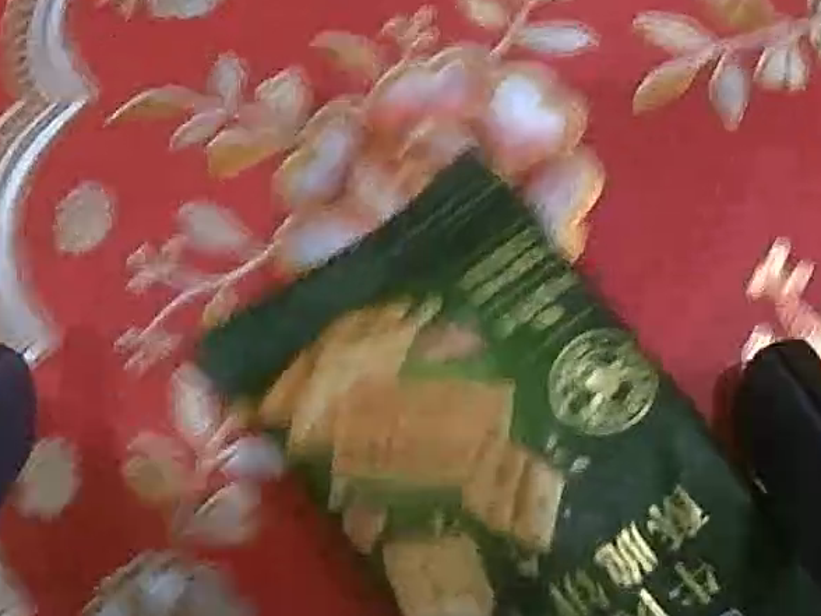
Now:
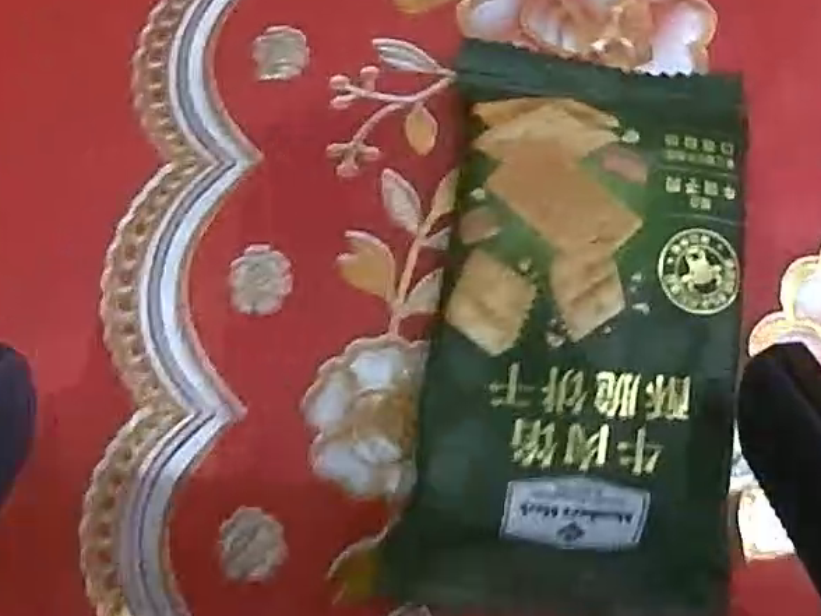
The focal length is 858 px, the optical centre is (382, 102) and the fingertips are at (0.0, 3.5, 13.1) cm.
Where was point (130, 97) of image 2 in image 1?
out of view
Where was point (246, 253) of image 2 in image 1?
[36, 447]
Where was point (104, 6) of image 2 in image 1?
out of view
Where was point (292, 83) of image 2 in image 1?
[92, 256]
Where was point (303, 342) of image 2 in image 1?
[88, 550]
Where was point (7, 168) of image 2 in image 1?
out of view
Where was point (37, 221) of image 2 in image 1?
out of view
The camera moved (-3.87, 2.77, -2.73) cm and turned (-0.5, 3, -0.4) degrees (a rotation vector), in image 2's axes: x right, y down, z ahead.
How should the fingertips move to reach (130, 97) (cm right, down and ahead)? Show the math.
In image 1: out of view, so can't triangulate
Estimated depth ≈ 16.3 cm
Right of the camera = (x − centre x) × depth / focal length = (130 − 382) × 16.3 / 858 = -4.8 cm
Down from the camera = (y − centre y) × depth / focal length = (97 − 102) × 16.3 / 858 = -0.1 cm
From the fingertips = (right, down, depth) − fingertips = (-4.8, -0.1, 16.3) − (0.0, 3.5, 13.1) = (-4.8, -3.6, 3.2) cm
Between the fingers? no
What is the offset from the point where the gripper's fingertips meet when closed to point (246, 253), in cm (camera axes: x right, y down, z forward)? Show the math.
In image 1: (36, 447)
Lens distortion: too large to triangulate
Estimated depth ≈ 14.6 cm
Right of the camera = (x − centre x) × depth / focal length = (246 − 382) × 14.6 / 858 = -2.3 cm
Down from the camera = (y − centre y) × depth / focal length = (253 − 102) × 14.6 / 858 = 2.6 cm
From the fingertips = (right, down, depth) − fingertips = (-2.3, 2.6, 14.6) − (0.0, 3.5, 13.1) = (-2.3, -0.9, 1.5) cm
Between the fingers? no
